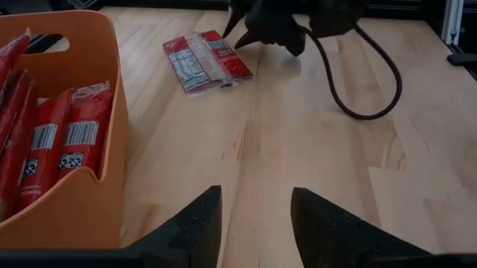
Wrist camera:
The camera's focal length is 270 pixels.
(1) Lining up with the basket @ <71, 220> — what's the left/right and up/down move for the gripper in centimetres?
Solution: left 11.2 cm, down 4.0 cm
